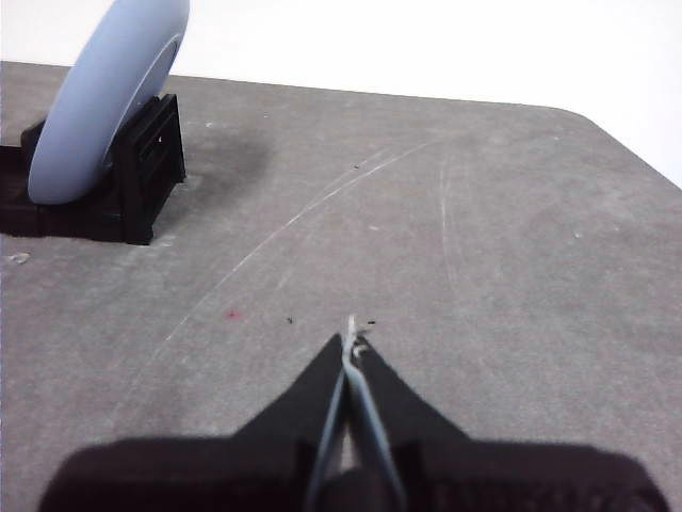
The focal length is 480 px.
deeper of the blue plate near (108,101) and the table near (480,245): The table.
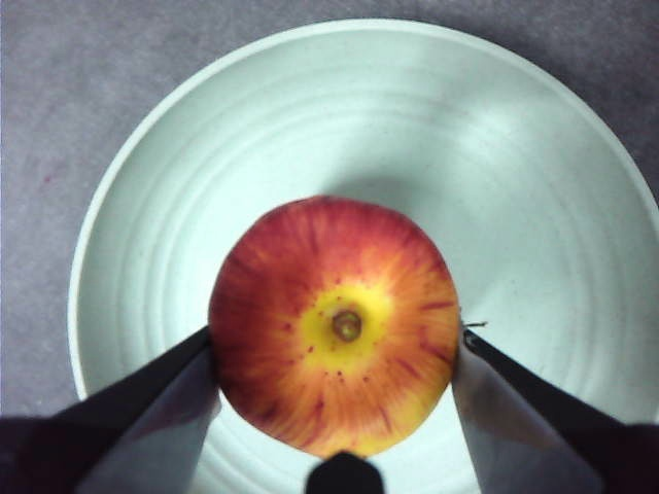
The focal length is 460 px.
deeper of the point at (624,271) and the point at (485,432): The point at (624,271).
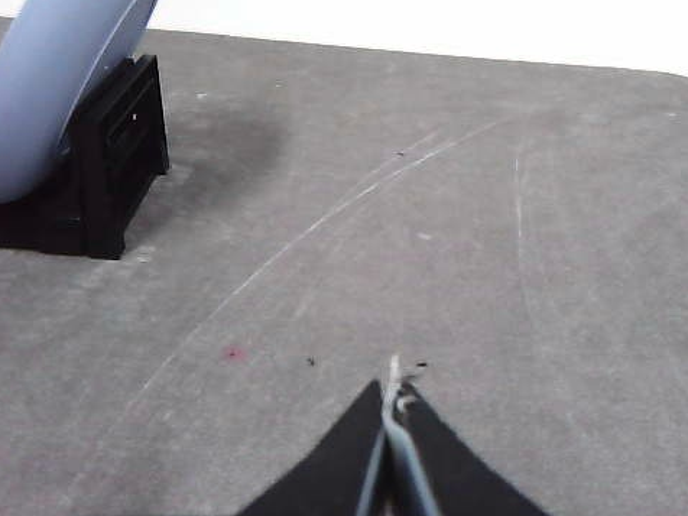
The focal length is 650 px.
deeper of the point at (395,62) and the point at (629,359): The point at (395,62).
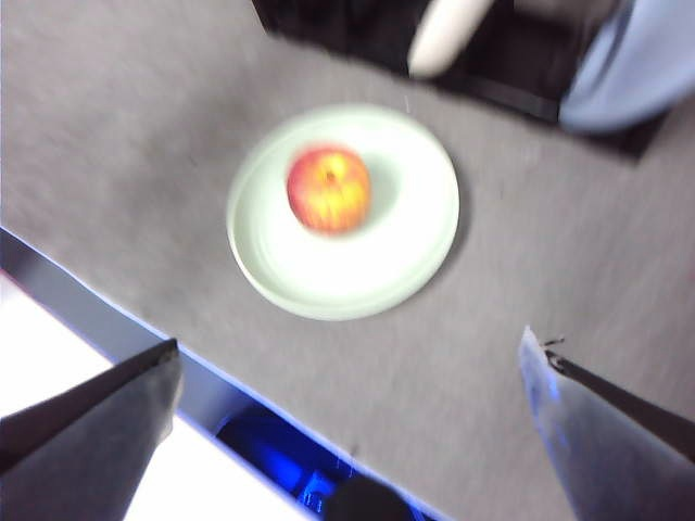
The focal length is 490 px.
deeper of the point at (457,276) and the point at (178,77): The point at (178,77).
